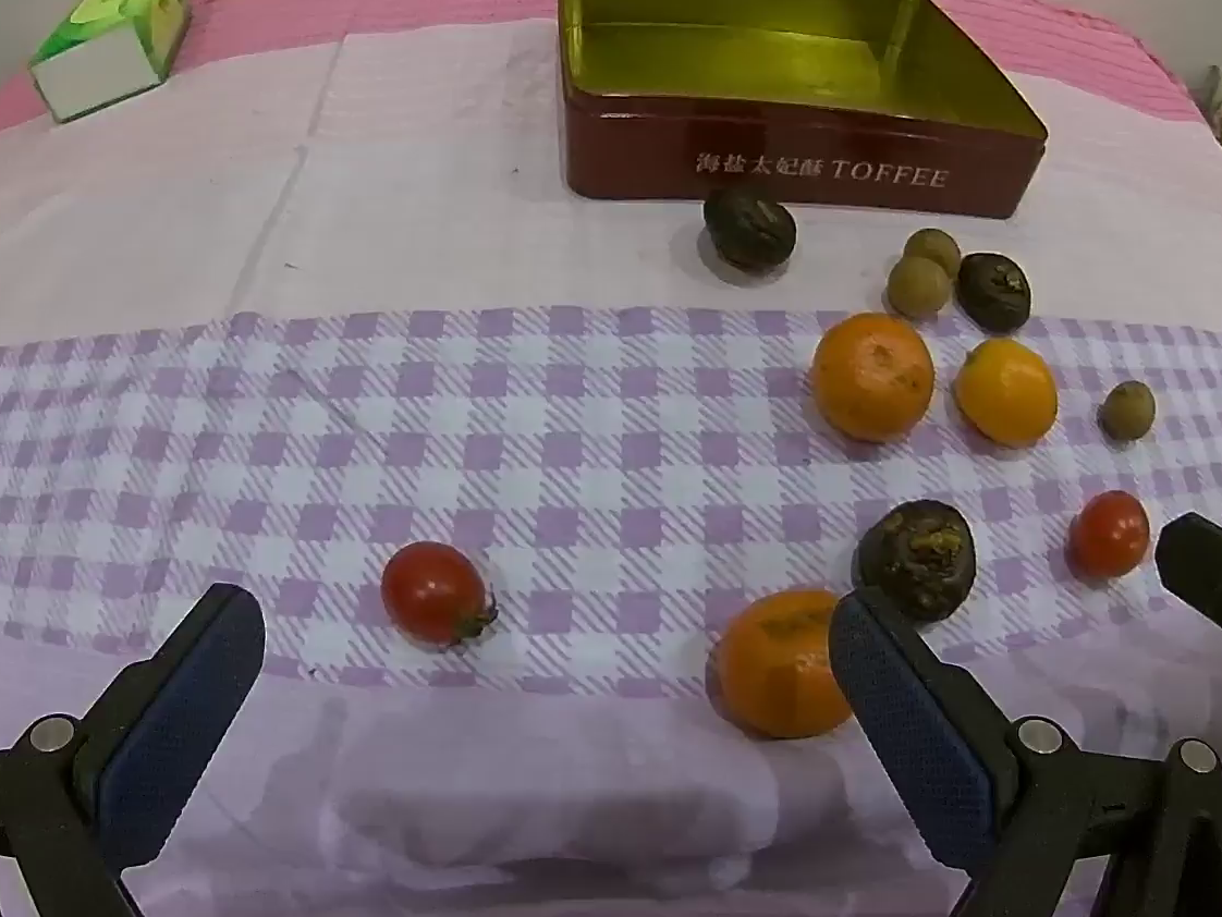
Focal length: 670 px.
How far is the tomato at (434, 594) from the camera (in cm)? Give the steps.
Real size ≈ 2.9 cm
Edge pixels: (408, 546), (460, 642)
Apparent size = √((460 − 408)² + (642 − 546)²) = 109 px
Depth = focal length × real size ÷ apparent size = 670 × 2.9 ÷ 109 = 17.8 cm
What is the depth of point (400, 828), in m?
0.148
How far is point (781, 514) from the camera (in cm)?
19.8
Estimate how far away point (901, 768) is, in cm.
7.4
